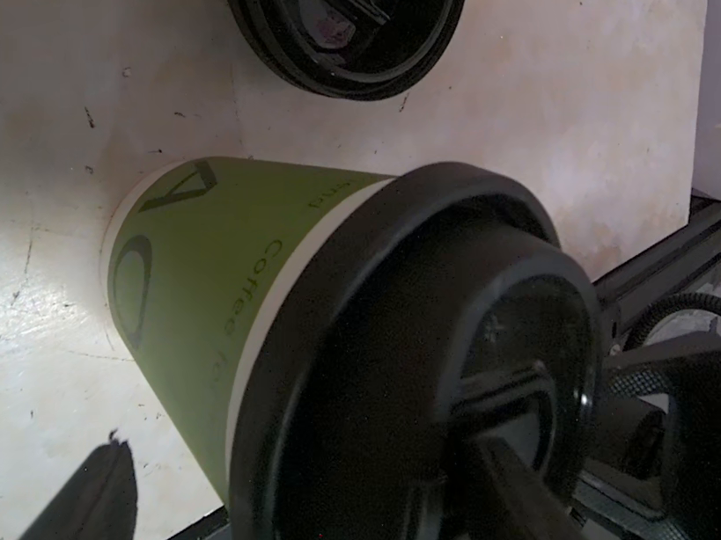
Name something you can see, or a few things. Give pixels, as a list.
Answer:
- olive-green cup (208, 273)

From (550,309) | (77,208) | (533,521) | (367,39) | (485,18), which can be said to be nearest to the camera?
(533,521)

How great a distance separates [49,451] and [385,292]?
5.54 inches

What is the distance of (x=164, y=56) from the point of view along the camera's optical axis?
174mm

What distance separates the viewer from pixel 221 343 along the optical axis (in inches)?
4.28

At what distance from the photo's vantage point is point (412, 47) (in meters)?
0.20

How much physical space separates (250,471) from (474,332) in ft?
0.13

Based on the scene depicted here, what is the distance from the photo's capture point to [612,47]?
14.79 inches

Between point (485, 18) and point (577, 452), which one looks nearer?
point (577, 452)

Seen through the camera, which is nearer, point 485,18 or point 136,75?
point 136,75

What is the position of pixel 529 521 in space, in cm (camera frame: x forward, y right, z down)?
(8.6, 2.1, 2.9)

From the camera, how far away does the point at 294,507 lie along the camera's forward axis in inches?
3.97

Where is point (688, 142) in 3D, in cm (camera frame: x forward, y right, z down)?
(49.3, 25.7, -9.9)

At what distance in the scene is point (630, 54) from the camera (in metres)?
0.39

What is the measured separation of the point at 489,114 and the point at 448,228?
0.21 meters

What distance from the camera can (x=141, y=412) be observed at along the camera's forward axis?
0.676 feet

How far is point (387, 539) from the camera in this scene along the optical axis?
0.09 meters
